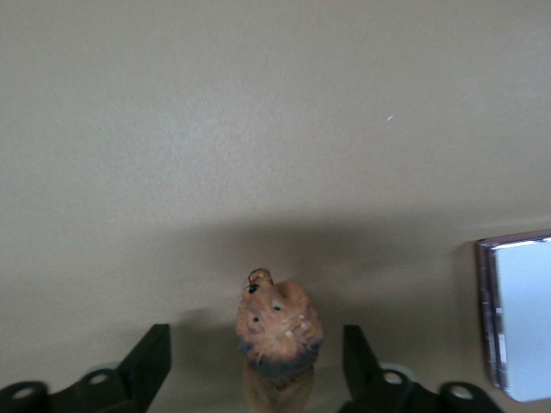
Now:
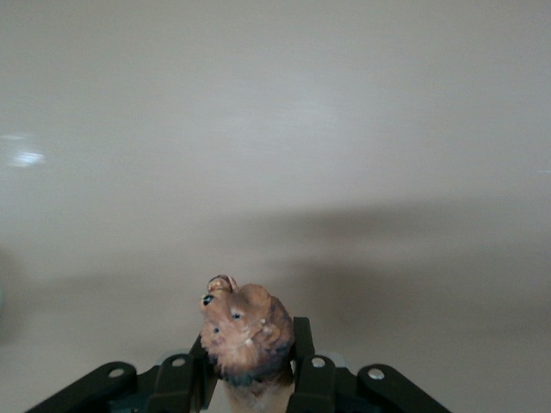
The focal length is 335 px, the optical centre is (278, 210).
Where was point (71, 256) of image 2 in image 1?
out of view
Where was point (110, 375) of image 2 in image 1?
on the gripper
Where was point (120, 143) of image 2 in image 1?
out of view
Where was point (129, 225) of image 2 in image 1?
out of view
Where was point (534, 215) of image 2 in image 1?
[380, 191]
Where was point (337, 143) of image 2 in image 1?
[68, 86]
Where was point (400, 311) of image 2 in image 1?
[196, 357]
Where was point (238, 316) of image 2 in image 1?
moved
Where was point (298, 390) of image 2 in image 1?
on the gripper
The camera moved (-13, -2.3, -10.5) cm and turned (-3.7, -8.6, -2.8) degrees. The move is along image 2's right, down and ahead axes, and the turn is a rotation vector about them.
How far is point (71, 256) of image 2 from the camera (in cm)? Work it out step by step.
Same point in image 1: out of view, so can't triangulate
Estimated depth ≈ 32.7 cm
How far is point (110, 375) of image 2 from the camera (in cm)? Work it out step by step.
Same point in image 1: it moves with the camera, so can't triangulate
Estimated depth ≈ 10.7 cm
